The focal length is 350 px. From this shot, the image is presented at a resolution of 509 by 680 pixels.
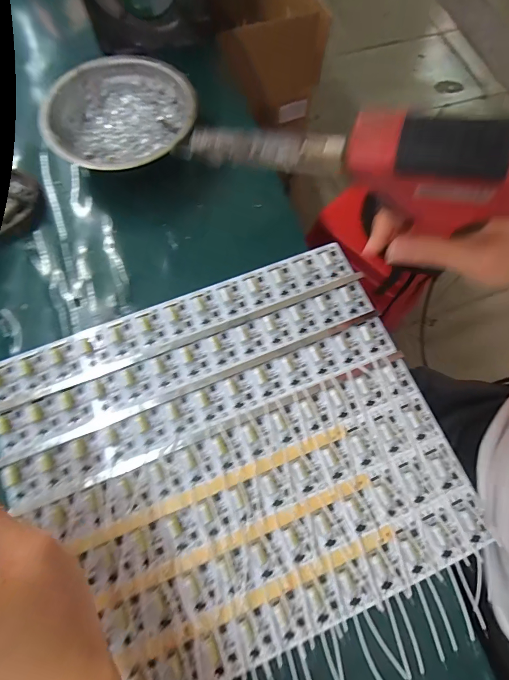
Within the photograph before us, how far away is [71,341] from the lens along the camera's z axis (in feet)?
0.884

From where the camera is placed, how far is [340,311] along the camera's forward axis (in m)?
0.282

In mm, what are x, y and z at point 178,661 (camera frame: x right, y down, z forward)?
(-45, 190, 207)

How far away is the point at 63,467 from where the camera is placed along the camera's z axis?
0.790ft

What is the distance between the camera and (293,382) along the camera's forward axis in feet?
0.863

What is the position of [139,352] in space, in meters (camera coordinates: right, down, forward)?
(-0.088, 0.009, 0.267)

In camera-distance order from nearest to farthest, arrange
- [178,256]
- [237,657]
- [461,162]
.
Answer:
[461,162], [237,657], [178,256]

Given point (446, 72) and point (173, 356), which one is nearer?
point (173, 356)

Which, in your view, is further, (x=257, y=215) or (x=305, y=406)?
(x=257, y=215)

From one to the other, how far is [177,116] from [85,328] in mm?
218

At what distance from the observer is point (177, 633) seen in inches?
8.34

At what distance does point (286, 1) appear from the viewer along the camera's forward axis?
93.3 centimetres

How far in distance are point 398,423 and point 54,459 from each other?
244mm

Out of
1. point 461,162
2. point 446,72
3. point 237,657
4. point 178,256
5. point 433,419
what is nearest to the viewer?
point 461,162

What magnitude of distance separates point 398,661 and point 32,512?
0.812 ft

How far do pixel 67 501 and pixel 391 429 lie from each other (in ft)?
0.751

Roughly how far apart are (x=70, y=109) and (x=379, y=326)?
337 mm

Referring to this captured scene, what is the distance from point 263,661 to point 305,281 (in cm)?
25.7

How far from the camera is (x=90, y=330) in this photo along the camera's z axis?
27.3 cm

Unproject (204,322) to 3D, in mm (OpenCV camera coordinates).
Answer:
(-40, -14, 277)

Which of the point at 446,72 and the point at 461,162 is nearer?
the point at 461,162

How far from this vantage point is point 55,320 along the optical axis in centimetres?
27.7

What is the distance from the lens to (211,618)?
213 mm
